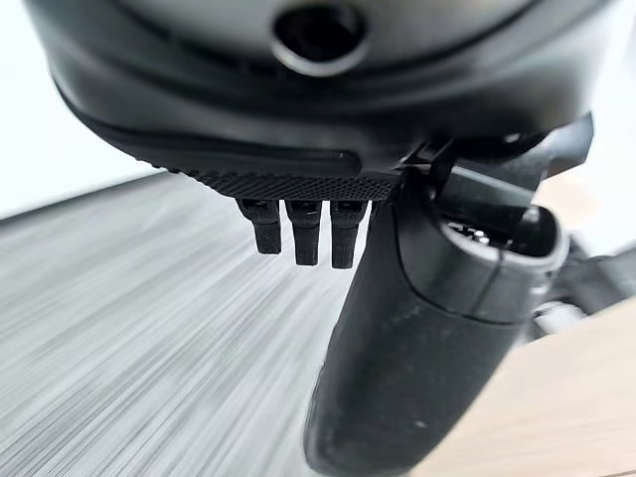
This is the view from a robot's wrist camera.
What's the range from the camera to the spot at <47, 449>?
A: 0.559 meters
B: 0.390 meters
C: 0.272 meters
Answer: B
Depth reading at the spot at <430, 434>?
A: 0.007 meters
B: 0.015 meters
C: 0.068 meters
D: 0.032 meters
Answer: C
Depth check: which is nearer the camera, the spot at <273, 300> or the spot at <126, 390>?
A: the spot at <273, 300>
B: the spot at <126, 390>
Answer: B
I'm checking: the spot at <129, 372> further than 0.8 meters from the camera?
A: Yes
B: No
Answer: B
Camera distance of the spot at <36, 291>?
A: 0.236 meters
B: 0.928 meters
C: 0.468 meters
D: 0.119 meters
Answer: C
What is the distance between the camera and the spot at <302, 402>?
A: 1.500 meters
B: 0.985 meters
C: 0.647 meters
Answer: C
